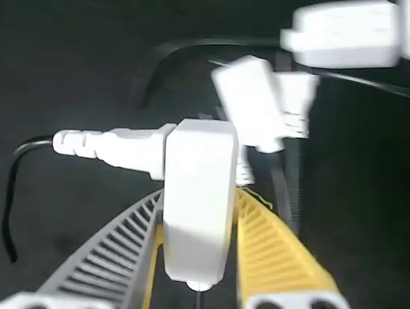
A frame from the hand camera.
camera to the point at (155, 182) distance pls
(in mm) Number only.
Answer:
253
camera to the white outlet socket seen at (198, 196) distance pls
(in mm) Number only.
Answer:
111
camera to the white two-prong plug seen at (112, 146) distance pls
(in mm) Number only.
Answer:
126
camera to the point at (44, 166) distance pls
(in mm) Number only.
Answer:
287
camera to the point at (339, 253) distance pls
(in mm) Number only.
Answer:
216
